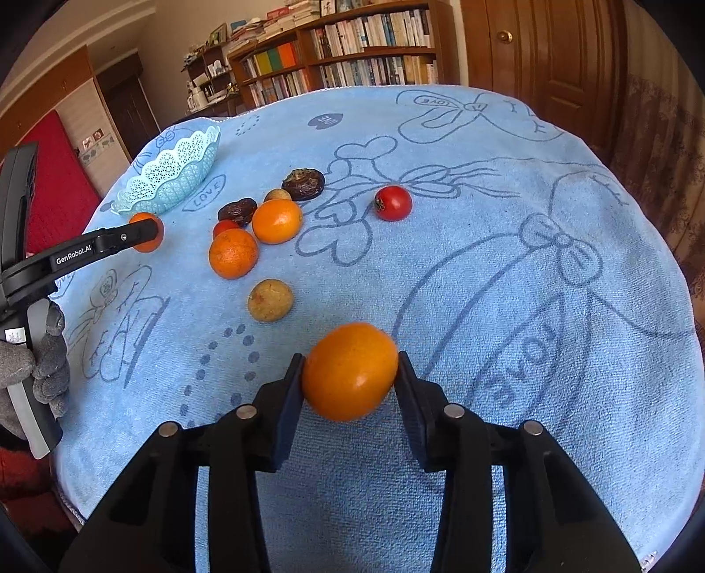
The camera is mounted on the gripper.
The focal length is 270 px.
Q1. Pixel column 446, row 152 — depth in centimetres? No need to be exact.
A1. 26 centimetres

Q2. Can you see whether pixel column 478, row 180 or pixel column 289, row 505 is farther from the camera?
A2. pixel column 478, row 180

Q3. Is pixel column 391, row 218 nearer the camera than pixel column 330, row 182 is? Write 1 for yes and 0 for no.
A3. 1

Q4. Tell me how far into the scene pixel column 519, row 158 sits, measured from the camera. [centimetres] No need to be exact.
A4. 23 centimetres

Q5. What depth does the camera see pixel column 546, row 139 at in centimetres? No need to be exact.
A5. 25 centimetres

